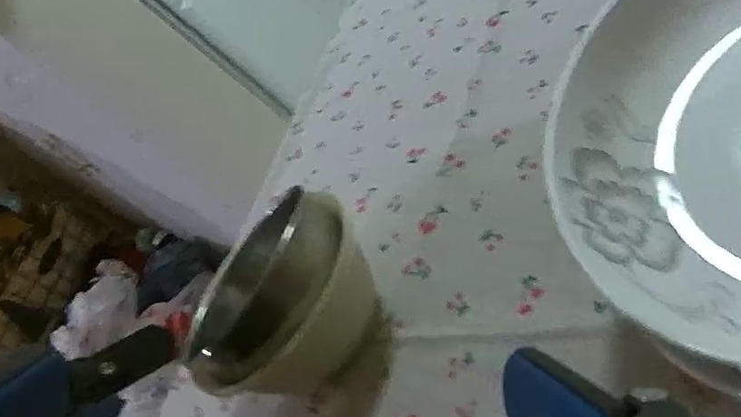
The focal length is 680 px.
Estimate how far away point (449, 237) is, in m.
0.289
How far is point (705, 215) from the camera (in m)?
0.165
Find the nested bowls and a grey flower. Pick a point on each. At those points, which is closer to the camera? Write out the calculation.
Nested bowls: at (292, 294), depth ≈ 25.4 cm
Grey flower: at (624, 211), depth ≈ 17.4 cm
Compare the depths: 17.4 < 25.4
Closer: grey flower
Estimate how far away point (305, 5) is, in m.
1.481
